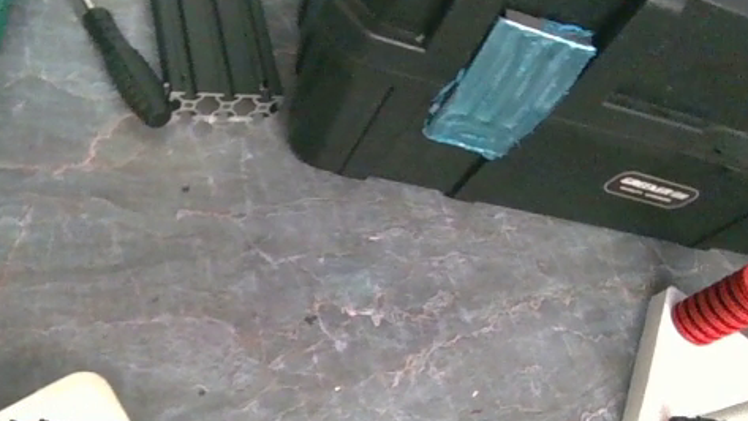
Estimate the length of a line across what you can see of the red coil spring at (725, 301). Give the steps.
Physical size ≈ 2.8 cm
Edges: (716, 284), (739, 329)
Size in the image = √((739 - 716)² + (329 - 284)²) = 51 px
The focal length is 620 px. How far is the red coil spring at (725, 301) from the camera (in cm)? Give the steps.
Depth = focal length · physical size / size in the image = 620 · 2.8 / 51 = 34.0 cm
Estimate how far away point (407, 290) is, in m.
0.333
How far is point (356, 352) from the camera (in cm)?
30.6
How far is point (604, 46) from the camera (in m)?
0.251
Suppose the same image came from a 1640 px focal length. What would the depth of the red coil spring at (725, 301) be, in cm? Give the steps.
Depth = focal length · physical size / size in the image = 1640 · 2.8 / 51 = 90.0 cm
